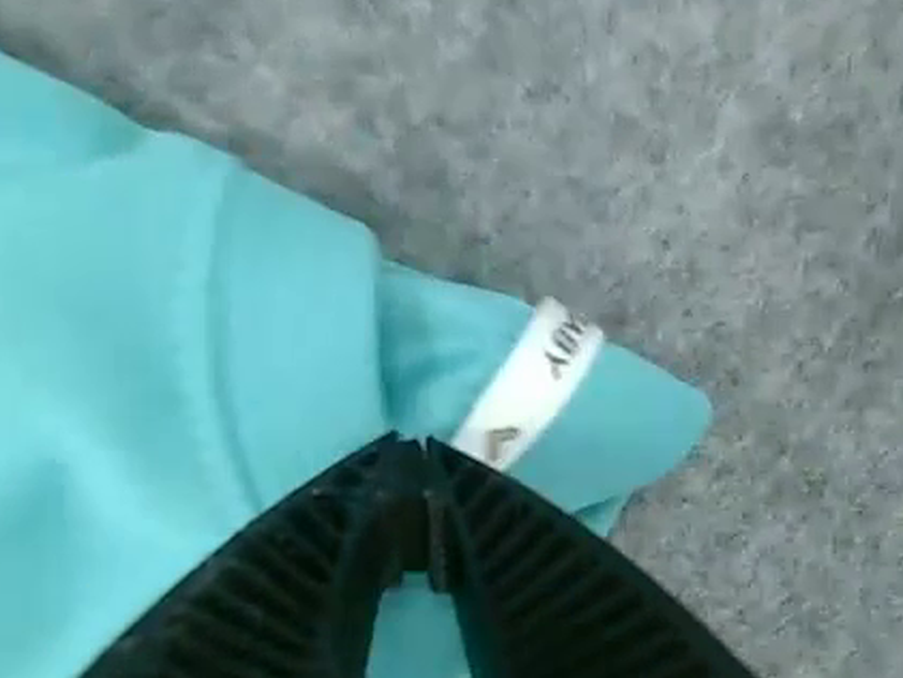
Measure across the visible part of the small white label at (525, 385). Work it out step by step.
Physical size: about 1.0 cm
Edges: (500, 369), (561, 408)
Size in the image = sqrt((561 - 500)^2 + (408 - 369)^2) = 72 px
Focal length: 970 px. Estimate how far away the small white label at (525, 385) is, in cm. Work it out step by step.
Depth = focal length * physical size / size in the image = 970 * 1.0 / 72 = 13.5 cm
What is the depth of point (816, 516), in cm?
17.7
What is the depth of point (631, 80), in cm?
14.8
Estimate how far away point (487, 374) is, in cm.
13.3
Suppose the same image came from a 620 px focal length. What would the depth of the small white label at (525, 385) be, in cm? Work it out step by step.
Depth = focal length * physical size / size in the image = 620 * 1.0 / 72 = 8.6 cm
